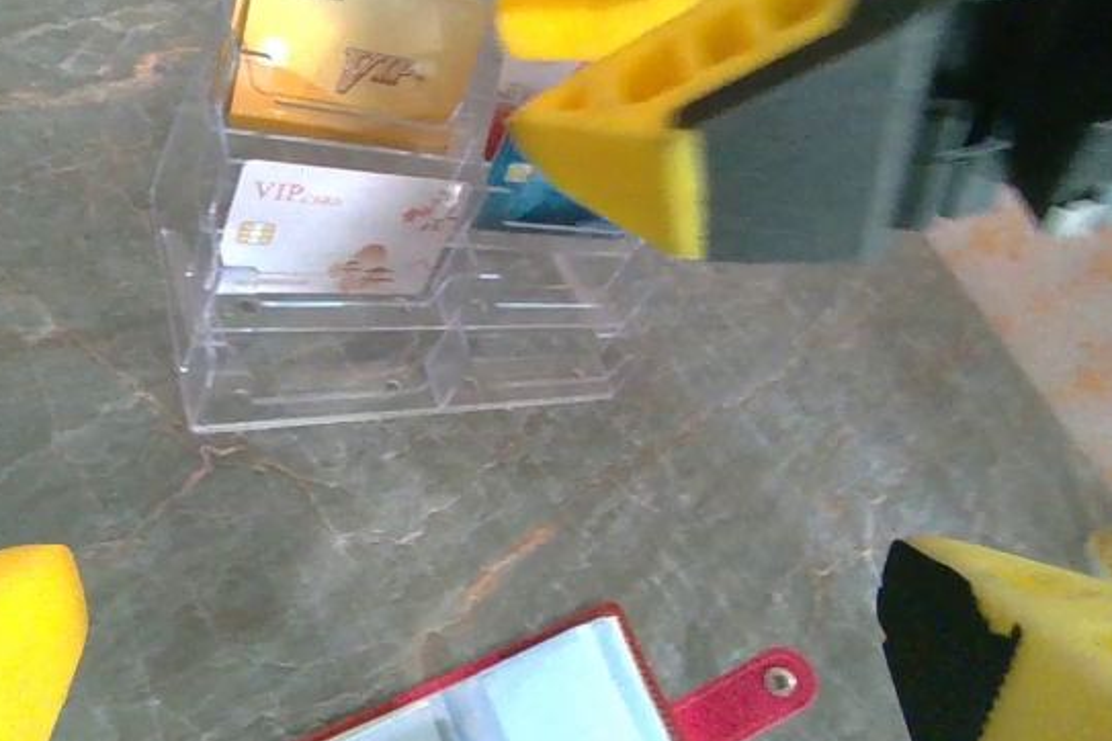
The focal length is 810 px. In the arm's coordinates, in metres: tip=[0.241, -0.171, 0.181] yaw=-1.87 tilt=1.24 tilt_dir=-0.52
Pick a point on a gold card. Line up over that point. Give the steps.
Gold card: at (359, 62)
Going straight down, the gripper lands: below the image
Gap right in the image ≈ -0.002 m
Gap up in the image ≈ 0.201 m
Image right, in the arm's axes = (cos(yaw), sin(yaw)) = (cos(-1.87), sin(-1.87)) = (-0.295, -0.956)
Image up, in the arm's axes = (-sin(yaw), cos(yaw)) = (0.956, -0.295)
Move = gap right × image right + gap up × image up = -0.002 × (-0.295, -0.956) + 0.201 × (0.956, -0.295) = (0.193, -0.057) m
Goal = tip + move = (0.241, -0.171) + (0.193, -0.057) = (0.434, -0.228) m
Distance to move = √(0.193² + (-0.057)²) = 0.201 m
Lined up before the move (within 0.02 m)? 0.201 ≥ 0.02, so no
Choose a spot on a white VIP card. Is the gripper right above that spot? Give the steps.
White VIP card: at (334, 228)
Going straight down, the gripper lands: below the image
Gap right in the image ≈ 0.010 m
Gap up in the image ≈ 0.161 m
Image right, in the arm's axes = (cos(yaw), sin(yaw)) = (cos(-1.87), sin(-1.87)) = (-0.295, -0.956)
Image up, in the arm's axes = (-sin(yaw), cos(yaw)) = (0.956, -0.295)
Move = gap right × image right + gap up × image up = 0.010 × (-0.295, -0.956) + 0.161 × (0.956, -0.295) = (0.151, -0.057) m
Goal = tip + move = (0.241, -0.171) + (0.151, -0.057) = (0.392, -0.228) m
Distance to move = √(0.151² + (-0.057)²) = 0.161 m
Lined up (within 0.02 m)? 0.161 ≥ 0.02, so no
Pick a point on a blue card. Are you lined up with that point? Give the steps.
Blue card: at (543, 205)
Going straight down, the gripper lands: below the image
Gap right in the image ≈ 0.094 m
Gap up in the image ≈ 0.211 m
Image right, in the arm's axes = (cos(yaw), sin(yaw)) = (cos(-1.87), sin(-1.87)) = (-0.295, -0.956)
Image up, in the arm's axes = (-sin(yaw), cos(yaw)) = (0.956, -0.295)
Move = gap right × image right + gap up × image up = 0.094 × (-0.295, -0.956) + 0.211 × (0.956, -0.295) = (0.174, -0.152) m
Goal = tip + move = (0.241, -0.171) + (0.174, -0.152) = (0.415, -0.323) m
Distance to move = √(0.174² + (-0.152)²) = 0.231 m
Lined up (within 0.02 m)? 0.231 ≥ 0.02, so no
